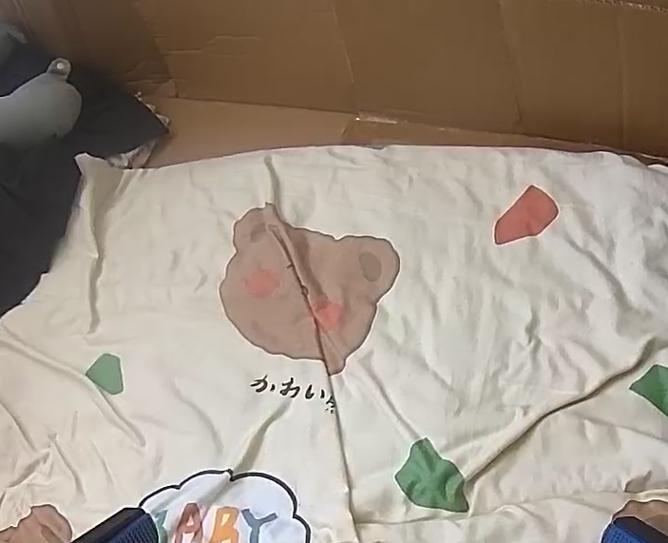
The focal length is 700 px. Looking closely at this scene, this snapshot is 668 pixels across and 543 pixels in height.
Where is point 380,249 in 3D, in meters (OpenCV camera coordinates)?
(0.047, -0.022, 0.722)

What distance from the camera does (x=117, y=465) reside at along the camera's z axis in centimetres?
64.2

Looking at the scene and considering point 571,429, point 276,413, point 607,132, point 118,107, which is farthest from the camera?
point 118,107

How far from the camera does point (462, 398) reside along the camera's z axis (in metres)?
0.595

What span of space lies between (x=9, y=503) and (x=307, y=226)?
431mm

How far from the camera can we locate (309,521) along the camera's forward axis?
1.827 ft

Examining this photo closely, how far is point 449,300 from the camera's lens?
66.3cm

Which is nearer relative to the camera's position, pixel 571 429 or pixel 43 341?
pixel 571 429

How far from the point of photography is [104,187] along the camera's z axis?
86.5 cm

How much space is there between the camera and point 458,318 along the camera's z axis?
648 mm

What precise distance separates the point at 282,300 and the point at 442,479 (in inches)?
9.90

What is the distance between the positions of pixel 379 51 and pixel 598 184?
0.963 feet

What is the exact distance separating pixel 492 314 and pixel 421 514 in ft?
0.658

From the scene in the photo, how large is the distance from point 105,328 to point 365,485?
348mm

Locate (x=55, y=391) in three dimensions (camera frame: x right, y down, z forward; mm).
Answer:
(-298, 121, 708)

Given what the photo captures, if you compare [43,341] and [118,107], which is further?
[118,107]

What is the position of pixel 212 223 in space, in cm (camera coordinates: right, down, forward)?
(-13.9, -5.5, 80.4)

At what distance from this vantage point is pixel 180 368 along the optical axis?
0.691 m

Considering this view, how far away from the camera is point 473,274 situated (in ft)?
2.209

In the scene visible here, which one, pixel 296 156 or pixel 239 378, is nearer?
pixel 239 378

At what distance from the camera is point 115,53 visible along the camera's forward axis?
984 mm

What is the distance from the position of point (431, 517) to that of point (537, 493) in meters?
0.087

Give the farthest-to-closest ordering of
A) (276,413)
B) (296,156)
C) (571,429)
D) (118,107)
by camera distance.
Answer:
(118,107)
(296,156)
(276,413)
(571,429)
